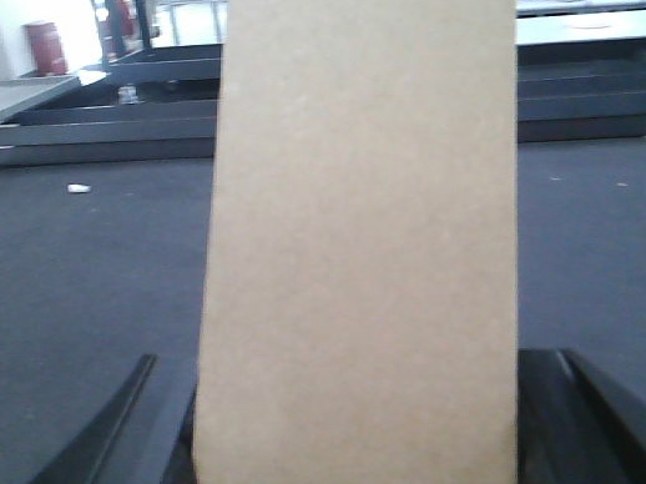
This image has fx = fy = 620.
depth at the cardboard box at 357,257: 3.7 inches.
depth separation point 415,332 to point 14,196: 39.5 inches.
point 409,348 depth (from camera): 3.7 inches.
